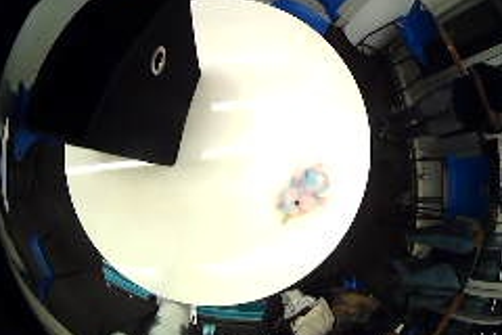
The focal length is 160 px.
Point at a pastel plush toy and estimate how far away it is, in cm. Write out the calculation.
Pixel: (304, 191)
Opposite edges: (279, 204), (328, 179)
Size in the image = √((328 - 279)² + (204 - 179)²) = 55 px
Actual size ≈ 14.1 cm
Depth = focal length × actual size / size in the image = 160 × 14.1 / 55 = 41.0 cm
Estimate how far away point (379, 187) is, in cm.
146.9
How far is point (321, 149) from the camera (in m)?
0.462
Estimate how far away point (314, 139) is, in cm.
46.1
